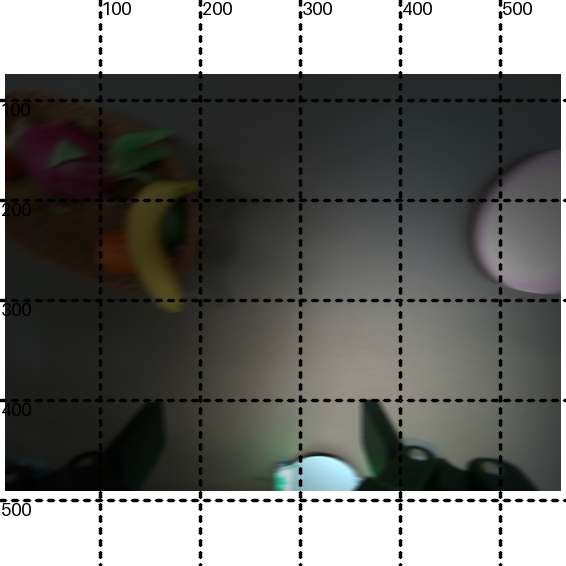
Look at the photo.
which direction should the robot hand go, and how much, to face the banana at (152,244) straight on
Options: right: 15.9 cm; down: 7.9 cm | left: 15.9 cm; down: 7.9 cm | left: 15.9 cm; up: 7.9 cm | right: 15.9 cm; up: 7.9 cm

left: 15.9 cm; up: 7.9 cm

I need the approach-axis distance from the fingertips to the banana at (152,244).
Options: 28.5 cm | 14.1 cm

28.5 cm

